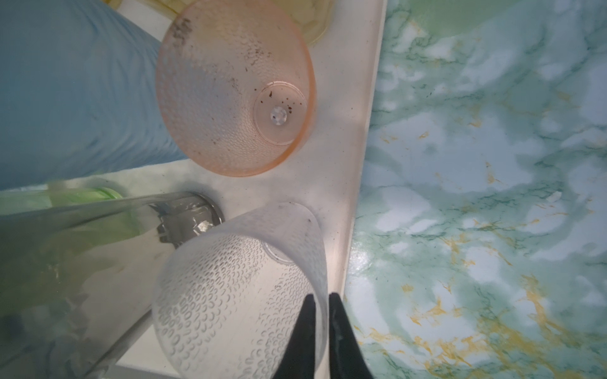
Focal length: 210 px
| distance camera to the spot at x=376, y=317 (m) | 0.19 |
| distance camera to the spot at x=207, y=220 (m) | 0.18 |
| distance camera to the spot at x=330, y=232 (m) | 0.18 |
| distance camera to the spot at x=424, y=17 (m) | 0.16 |
| distance camera to the spot at x=70, y=143 (m) | 0.07 |
| distance camera to the spot at x=419, y=191 (m) | 0.17 |
